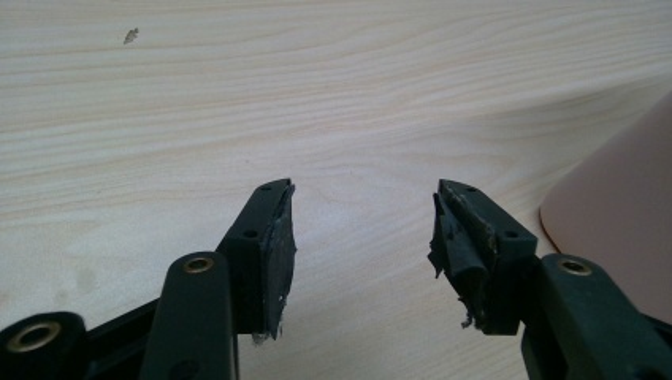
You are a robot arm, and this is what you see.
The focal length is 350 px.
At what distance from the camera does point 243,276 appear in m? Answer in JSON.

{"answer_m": 0.075}

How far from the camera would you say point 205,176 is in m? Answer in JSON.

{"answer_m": 0.161}

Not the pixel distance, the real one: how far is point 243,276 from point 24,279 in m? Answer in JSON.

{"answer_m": 0.109}

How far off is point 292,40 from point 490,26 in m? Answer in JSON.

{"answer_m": 0.167}

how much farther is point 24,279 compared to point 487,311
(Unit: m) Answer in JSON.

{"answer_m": 0.050}

